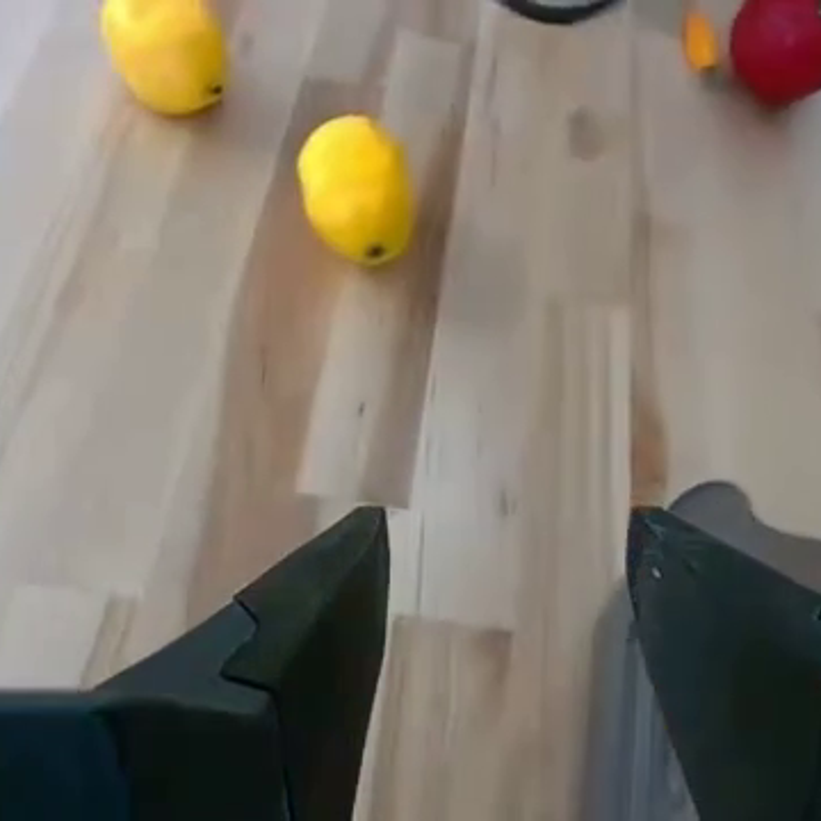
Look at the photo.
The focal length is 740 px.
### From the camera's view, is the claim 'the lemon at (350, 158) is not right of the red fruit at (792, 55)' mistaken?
no

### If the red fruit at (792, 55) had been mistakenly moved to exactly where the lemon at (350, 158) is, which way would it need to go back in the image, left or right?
right

